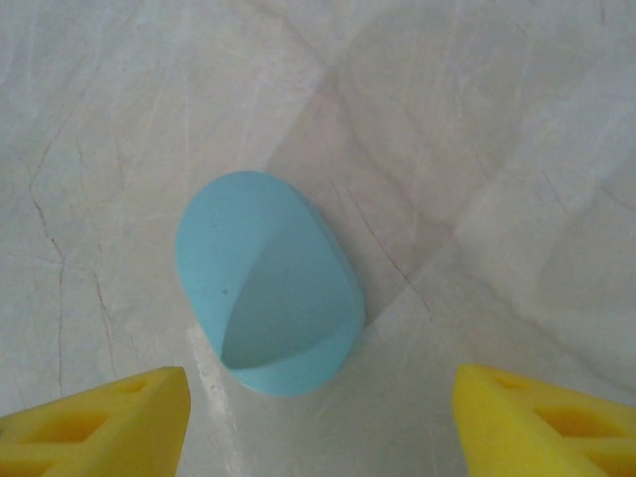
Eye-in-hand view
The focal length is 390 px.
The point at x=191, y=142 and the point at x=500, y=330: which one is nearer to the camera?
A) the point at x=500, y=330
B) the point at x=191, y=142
A) the point at x=500, y=330
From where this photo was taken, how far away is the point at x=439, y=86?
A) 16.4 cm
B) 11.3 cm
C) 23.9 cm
B) 11.3 cm
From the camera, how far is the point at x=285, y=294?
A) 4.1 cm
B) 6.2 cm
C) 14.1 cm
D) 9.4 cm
D) 9.4 cm
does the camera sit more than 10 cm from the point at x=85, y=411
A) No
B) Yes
A) No
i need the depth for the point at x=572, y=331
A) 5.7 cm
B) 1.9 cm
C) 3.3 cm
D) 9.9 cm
D) 9.9 cm
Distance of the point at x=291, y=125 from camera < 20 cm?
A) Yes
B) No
A) Yes
